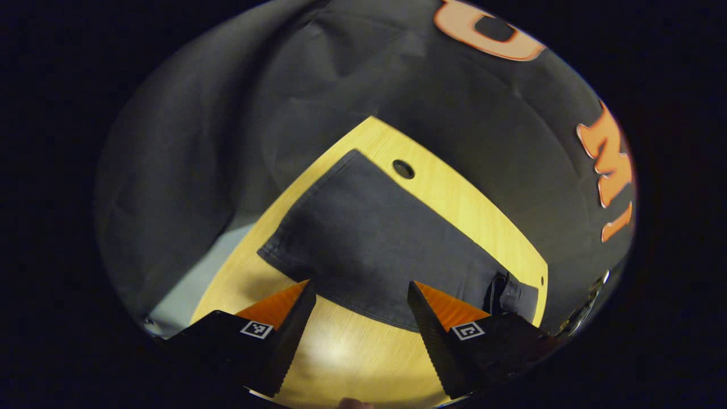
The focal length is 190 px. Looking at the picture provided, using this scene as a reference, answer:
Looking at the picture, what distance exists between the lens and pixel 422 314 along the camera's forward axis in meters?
0.10

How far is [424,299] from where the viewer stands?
108 millimetres

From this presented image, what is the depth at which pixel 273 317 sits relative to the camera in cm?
7.7

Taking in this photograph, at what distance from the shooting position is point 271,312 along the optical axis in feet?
0.27

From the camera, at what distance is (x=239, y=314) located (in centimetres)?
7.0

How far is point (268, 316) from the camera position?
0.252 feet
